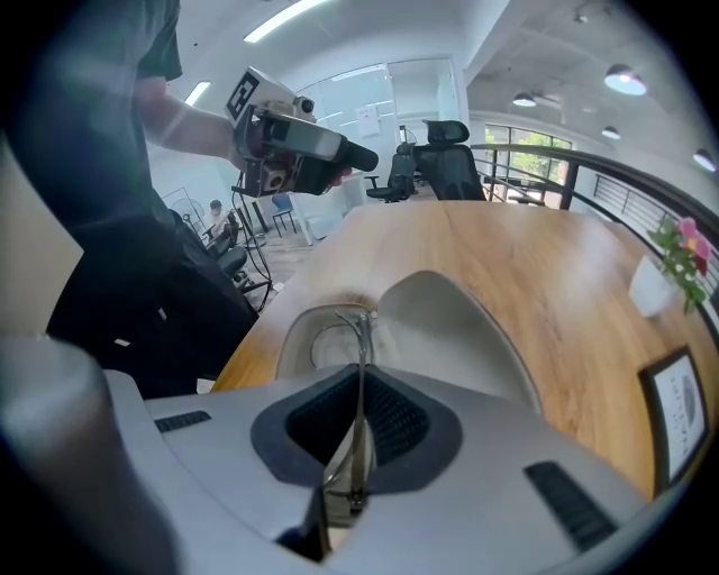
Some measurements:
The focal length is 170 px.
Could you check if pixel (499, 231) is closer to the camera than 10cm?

no

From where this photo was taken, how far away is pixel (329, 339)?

about 15.9cm

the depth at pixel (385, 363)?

about 14.2cm

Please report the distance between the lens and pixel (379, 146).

about 242.8cm

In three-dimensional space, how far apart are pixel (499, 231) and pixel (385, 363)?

about 31.7cm

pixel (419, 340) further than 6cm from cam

yes

